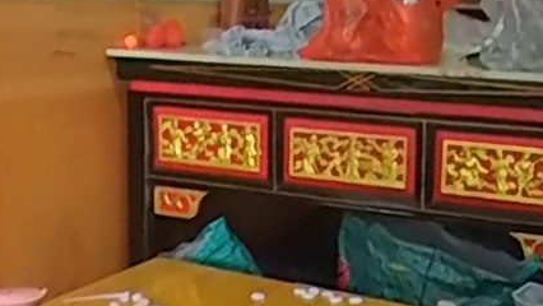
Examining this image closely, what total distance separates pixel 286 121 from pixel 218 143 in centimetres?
14.7

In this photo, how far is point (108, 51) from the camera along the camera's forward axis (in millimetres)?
1509

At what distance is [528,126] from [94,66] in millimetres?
757

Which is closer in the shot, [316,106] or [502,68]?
[502,68]

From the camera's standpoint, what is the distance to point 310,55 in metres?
1.41

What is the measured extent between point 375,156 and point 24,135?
57.5 cm

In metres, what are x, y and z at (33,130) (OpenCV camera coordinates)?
(-0.393, -0.038, 1.398)

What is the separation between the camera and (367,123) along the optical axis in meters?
1.35

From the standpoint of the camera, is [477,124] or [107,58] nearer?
[477,124]

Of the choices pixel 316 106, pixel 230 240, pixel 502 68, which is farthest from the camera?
pixel 230 240

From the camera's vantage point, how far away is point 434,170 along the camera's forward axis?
1.34 meters

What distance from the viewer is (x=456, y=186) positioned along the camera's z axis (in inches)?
52.09

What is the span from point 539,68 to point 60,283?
2.971 feet

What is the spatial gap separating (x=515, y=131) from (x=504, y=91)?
0.08m

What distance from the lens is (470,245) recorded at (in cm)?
135.2

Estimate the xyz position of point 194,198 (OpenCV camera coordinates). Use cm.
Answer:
(-14.2, 8.3, 154.2)

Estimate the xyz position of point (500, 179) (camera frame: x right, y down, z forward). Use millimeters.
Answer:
(361, 42, 1287)

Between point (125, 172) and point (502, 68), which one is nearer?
point (502, 68)

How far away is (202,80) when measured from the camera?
57.48 inches

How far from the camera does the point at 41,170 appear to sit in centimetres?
142.3

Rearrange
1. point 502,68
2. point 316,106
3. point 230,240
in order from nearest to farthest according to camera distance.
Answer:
point 502,68, point 316,106, point 230,240

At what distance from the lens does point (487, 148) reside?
1.28 meters

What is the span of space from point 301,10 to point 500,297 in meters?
0.65
